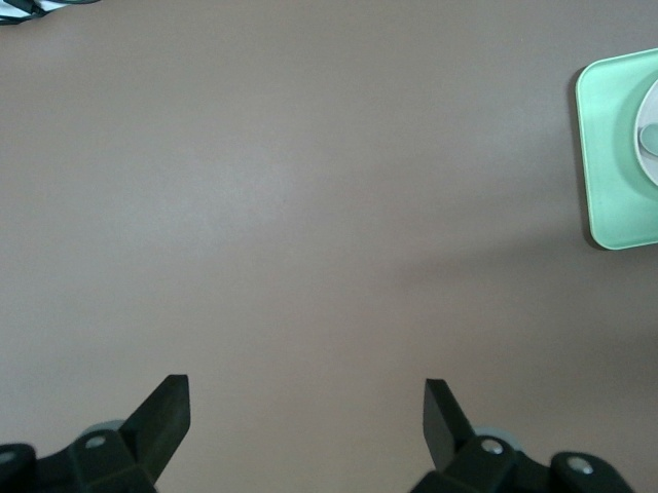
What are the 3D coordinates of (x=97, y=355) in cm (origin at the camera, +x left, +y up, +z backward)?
(38.6, -17.3, -64.9)

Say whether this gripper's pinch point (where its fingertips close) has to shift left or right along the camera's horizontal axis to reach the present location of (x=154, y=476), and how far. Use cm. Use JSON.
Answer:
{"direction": "left", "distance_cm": 4.6}

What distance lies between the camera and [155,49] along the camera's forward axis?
582 mm

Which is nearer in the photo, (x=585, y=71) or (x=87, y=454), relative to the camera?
(x=87, y=454)

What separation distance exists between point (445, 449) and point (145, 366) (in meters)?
0.639

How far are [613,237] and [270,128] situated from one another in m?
0.522

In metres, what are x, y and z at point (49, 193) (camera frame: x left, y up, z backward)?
(0.443, 0.090, -0.619)

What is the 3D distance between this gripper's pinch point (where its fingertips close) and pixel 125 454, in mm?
77

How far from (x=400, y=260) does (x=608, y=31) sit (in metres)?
0.422

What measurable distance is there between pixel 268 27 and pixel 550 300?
575mm

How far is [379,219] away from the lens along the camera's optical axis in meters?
0.593

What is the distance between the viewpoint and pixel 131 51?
58.4 cm

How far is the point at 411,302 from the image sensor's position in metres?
0.605

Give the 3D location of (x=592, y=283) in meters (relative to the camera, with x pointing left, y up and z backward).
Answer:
(-0.385, -0.049, -0.584)

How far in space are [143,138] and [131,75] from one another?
3.64 inches

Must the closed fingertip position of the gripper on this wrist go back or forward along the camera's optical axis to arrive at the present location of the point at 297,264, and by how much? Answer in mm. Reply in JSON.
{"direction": "forward", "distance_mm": 445}

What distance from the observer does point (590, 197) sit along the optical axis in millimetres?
566

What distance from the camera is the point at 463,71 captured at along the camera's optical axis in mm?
560

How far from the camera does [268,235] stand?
0.606m

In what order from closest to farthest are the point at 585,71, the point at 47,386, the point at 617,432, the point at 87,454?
the point at 87,454
the point at 585,71
the point at 617,432
the point at 47,386

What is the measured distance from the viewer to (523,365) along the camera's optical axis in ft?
1.987

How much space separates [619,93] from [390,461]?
642mm

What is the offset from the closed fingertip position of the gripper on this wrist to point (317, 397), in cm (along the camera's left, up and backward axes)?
(1.4, -17.2, -46.9)

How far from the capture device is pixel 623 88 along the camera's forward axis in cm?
54.6

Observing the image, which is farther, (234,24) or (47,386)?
(47,386)

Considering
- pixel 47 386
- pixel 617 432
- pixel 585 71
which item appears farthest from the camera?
pixel 47 386

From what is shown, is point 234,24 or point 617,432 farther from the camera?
point 617,432
